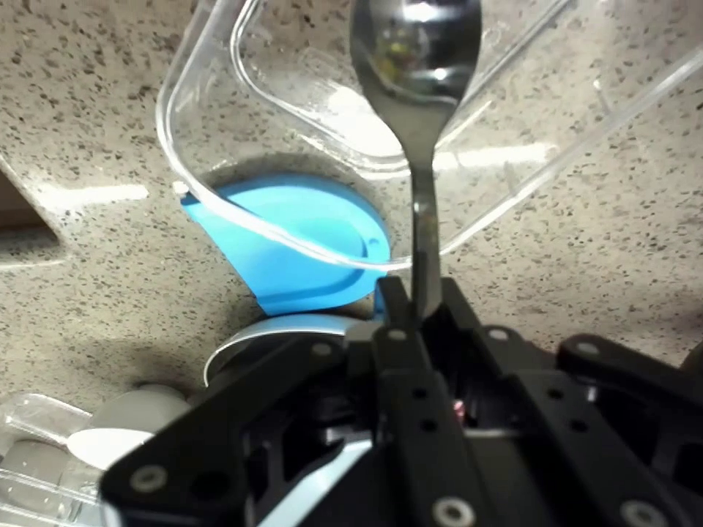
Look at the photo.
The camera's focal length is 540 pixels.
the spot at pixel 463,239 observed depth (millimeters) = 302
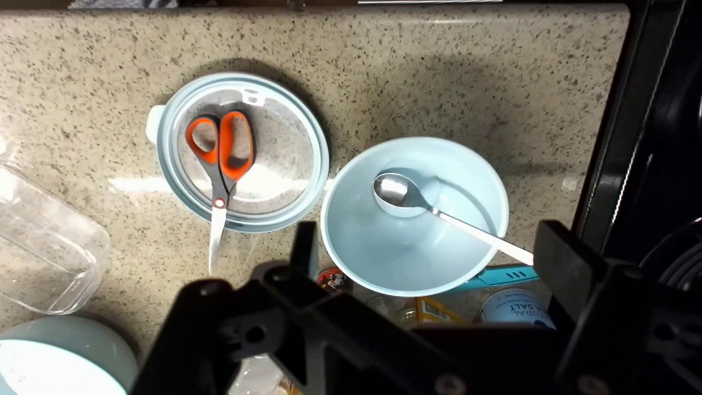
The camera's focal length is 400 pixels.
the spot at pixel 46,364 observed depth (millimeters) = 566
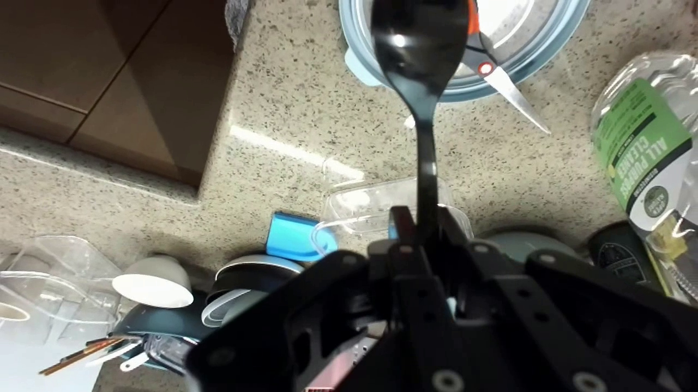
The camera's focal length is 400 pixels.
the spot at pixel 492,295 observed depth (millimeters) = 109
